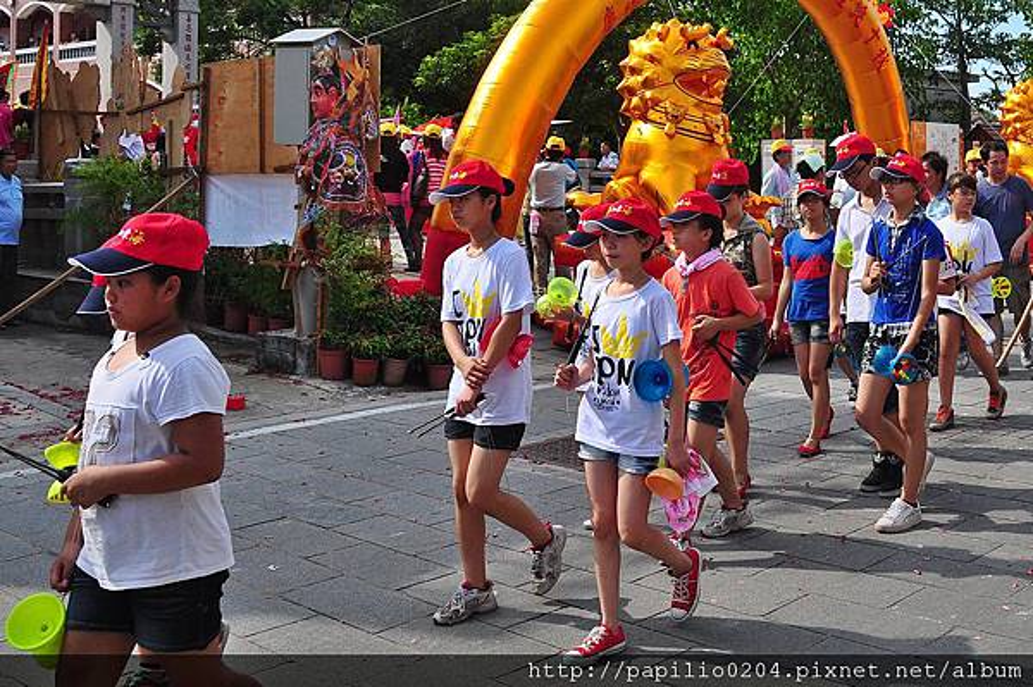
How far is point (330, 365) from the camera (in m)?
10.008
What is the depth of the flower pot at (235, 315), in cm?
1175.0
